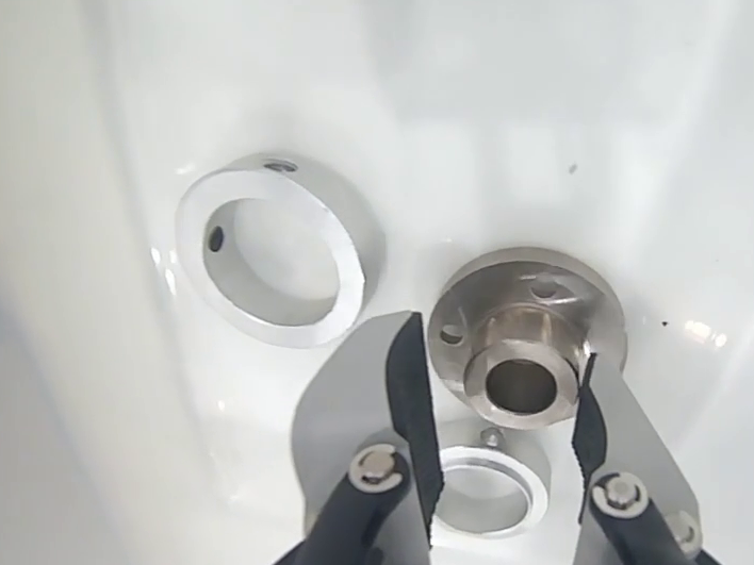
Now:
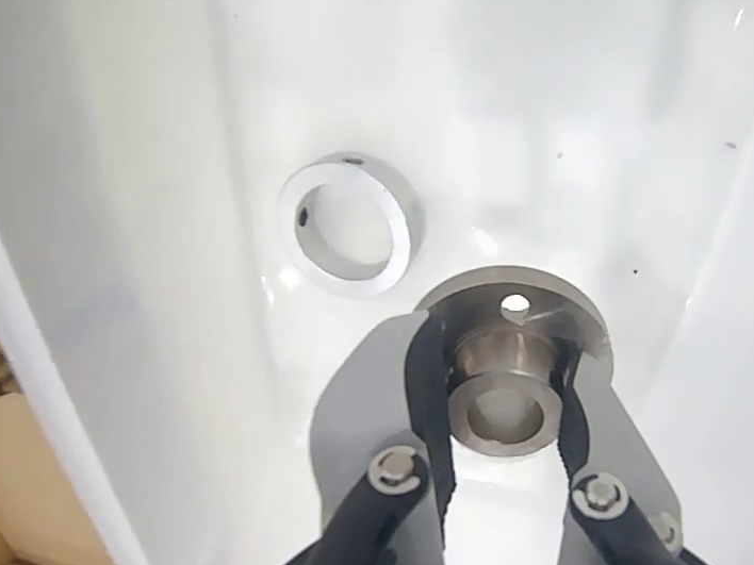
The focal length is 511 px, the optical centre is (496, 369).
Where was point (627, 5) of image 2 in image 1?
out of view
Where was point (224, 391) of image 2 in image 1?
[138, 438]
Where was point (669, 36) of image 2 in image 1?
[741, 6]
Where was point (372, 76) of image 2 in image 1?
[305, 45]
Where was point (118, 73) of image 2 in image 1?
out of view
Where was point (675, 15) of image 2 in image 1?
out of view
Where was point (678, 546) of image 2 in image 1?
on the gripper
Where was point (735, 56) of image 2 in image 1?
out of view
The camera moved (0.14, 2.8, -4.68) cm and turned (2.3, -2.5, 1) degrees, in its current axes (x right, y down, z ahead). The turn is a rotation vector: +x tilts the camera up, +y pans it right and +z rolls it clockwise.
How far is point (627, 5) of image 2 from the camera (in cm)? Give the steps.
Match in image 1: out of view, so can't triangulate
Depth ≈ 14.2 cm
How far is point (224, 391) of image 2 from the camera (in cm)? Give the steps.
Match in image 1: (138, 438)
Lens distortion: too large to triangulate
Depth ≈ 25.2 cm
